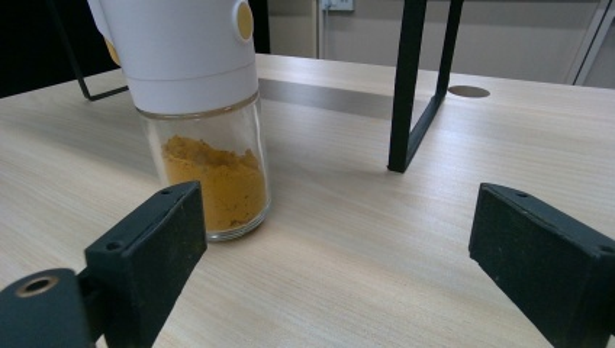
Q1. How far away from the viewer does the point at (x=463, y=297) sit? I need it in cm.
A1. 16.3 cm

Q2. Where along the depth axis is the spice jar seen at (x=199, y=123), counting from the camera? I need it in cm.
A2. 16.1 cm

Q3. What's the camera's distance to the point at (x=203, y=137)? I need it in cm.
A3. 16.4 cm

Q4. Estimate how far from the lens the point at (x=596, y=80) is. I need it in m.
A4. 1.178 m

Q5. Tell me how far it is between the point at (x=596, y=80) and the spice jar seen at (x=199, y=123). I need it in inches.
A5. 61.7 in

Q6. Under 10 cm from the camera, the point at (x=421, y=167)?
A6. No

